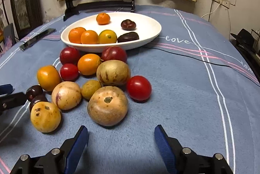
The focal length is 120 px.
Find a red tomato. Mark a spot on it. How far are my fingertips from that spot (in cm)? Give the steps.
Where the fingertips would meet: at (123, 129), depth: about 12.9 cm
Red tomato: at (138, 87), depth: about 14.0 cm
Ahead = object depth - fingertip depth = 14.0 - 12.9 = 1.1 cm
Right of the fingertips: about 1.8 cm
Down from the fingertips: about -4.6 cm
Total distance = sqrt(ahead^2 + right^2 + down^2) = sqrt(1.1^2 + 1.8^2 + (-4.6)^2) = 5.1 cm
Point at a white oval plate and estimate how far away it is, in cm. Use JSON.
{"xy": [148, 27], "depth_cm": 28.2}
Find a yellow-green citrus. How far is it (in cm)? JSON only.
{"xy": [107, 36], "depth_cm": 20.0}
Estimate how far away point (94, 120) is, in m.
0.125
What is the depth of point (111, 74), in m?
0.139
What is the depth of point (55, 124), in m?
0.119
